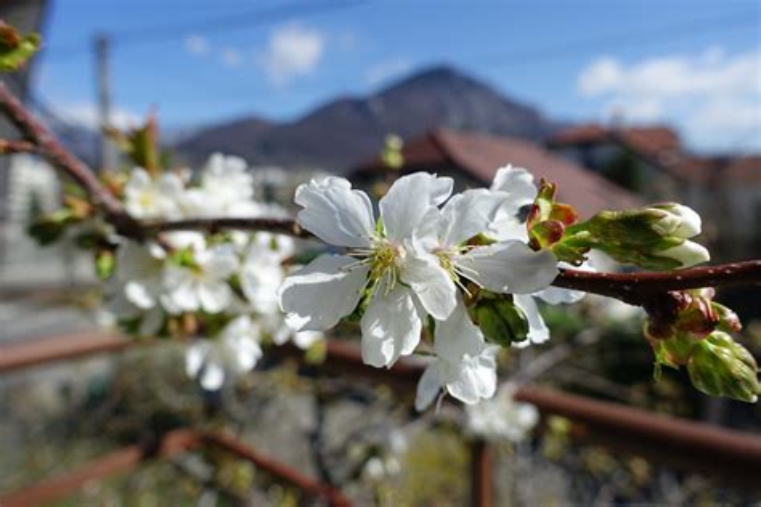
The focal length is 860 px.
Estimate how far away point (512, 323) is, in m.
0.151
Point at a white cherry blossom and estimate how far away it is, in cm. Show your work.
Pixel: (370, 265)
Edges: (363, 193), (373, 365)
Size in pixels = √((373 − 363)² + (365 − 193)²) = 172 px
True size ≈ 3.1 cm
Distance = focal length × true size ÷ size in pixels = 860 × 3.1 ÷ 172 = 15.5 cm
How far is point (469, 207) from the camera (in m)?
0.152
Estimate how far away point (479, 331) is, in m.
0.154
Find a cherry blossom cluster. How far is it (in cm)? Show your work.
Pixel: (421, 273)
Edges: (289, 276), (575, 296)
Size in pixels = √((575 − 289)² + (296 − 276)²) = 287 px
True size ≈ 5.2 cm
Distance = focal length × true size ÷ size in pixels = 860 × 5.2 ÷ 287 = 15.6 cm
